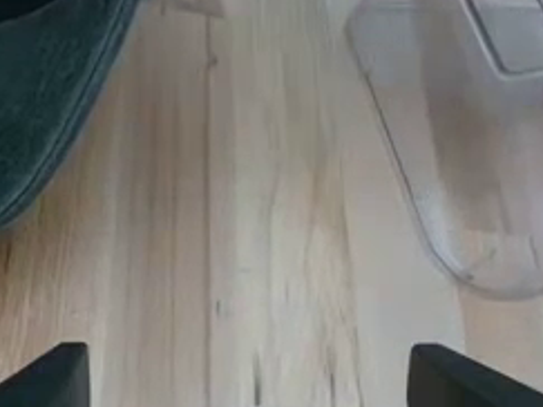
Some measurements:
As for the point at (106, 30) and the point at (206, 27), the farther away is the point at (206, 27).
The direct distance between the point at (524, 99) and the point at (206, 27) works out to 13.0 centimetres.
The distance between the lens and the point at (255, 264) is 25.6 centimetres.
